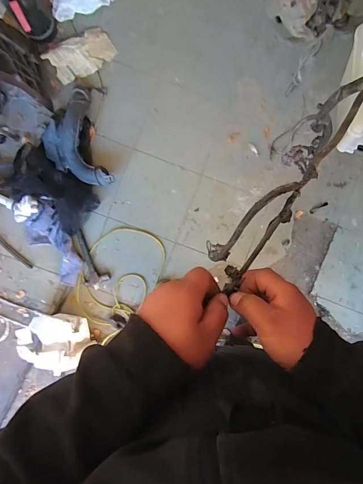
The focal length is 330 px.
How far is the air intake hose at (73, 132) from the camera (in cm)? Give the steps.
Endpoints: (76, 86), (104, 187)
Actual size ≈ 41.7 cm
Size in pixels = √((104 - 76)² + (187 - 86)²) = 105 px
Distance = focal length · actual size / size in pixels = 330 · 41.7 / 105 = 131.1 cm
